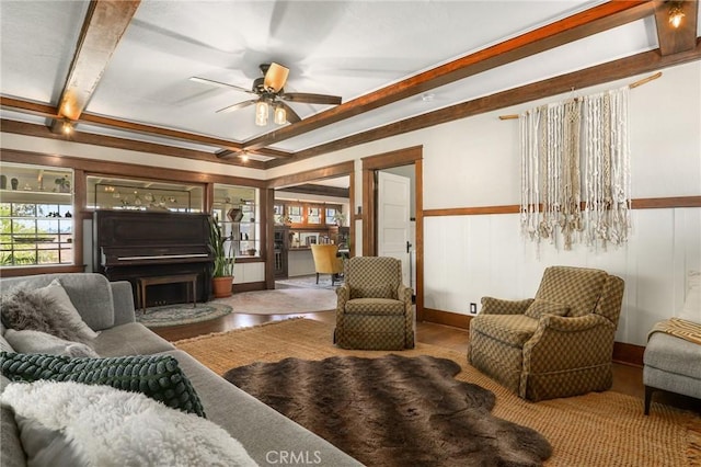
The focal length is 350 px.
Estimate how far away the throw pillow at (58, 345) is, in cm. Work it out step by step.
Edge pixels: (5, 340), (90, 346)
Physical size ≈ 33.4 cm
Size in pixels = √((90 - 5)² + (346 - 340)²) = 85 px
Depth = focal length × physical size / size in pixels = 350 × 33.4 / 85 = 137.5 cm
